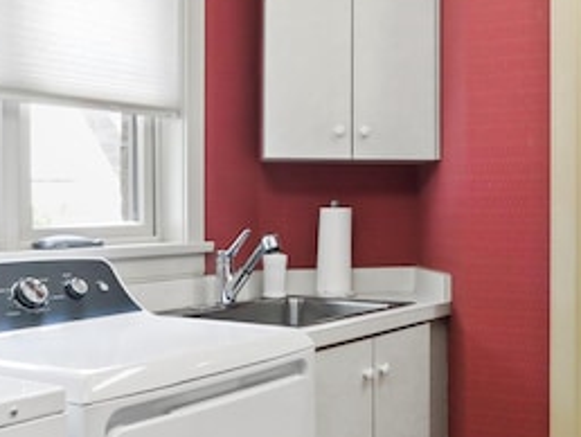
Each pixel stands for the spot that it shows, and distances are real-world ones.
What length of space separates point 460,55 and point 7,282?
138cm

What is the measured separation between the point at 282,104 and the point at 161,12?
0.44 metres

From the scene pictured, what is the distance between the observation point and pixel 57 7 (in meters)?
2.36

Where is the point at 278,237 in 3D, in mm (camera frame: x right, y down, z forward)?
(-32, 61, 2925)

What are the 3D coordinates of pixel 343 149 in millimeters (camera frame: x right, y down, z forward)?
(169, -214, 2679)

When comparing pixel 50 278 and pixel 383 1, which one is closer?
pixel 50 278

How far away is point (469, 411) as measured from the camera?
252 cm

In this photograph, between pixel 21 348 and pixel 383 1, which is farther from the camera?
pixel 383 1

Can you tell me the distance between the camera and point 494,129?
244 centimetres

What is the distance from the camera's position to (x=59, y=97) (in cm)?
237

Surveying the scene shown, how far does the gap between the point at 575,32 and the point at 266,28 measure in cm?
93

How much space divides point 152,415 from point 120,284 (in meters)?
0.70

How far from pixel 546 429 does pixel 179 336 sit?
113 centimetres

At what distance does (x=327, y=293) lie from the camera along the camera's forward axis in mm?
2830

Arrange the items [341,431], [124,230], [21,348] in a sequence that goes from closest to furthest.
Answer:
[21,348], [341,431], [124,230]

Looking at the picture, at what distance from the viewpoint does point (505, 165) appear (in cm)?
241

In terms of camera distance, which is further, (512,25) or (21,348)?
(512,25)

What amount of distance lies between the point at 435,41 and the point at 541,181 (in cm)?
60

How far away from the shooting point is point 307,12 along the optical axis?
104 inches

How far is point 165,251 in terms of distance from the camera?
2.58m

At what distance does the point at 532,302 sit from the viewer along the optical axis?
2375 mm

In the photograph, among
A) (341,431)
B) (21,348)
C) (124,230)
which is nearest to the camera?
(21,348)

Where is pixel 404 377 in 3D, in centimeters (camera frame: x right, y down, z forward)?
(33, 45, 246)
